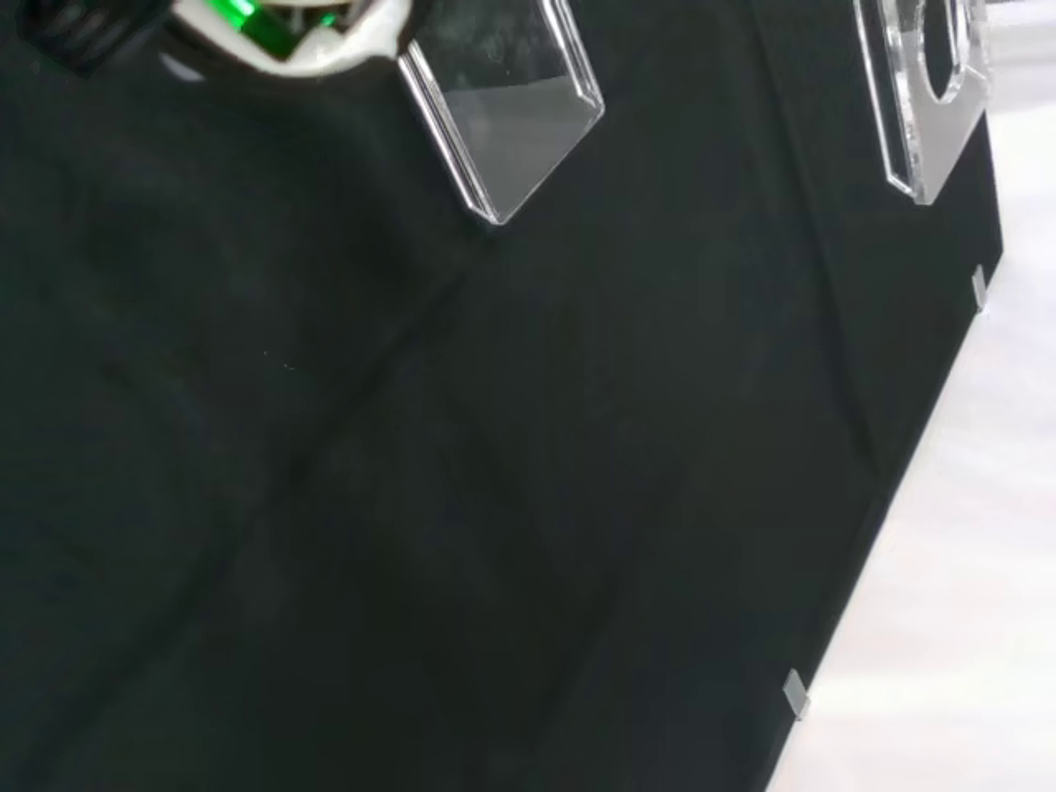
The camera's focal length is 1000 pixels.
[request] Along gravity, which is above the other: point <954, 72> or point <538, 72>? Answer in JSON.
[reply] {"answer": "point <954, 72>"}
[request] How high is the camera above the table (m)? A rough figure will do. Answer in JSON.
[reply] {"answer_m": 0.30}
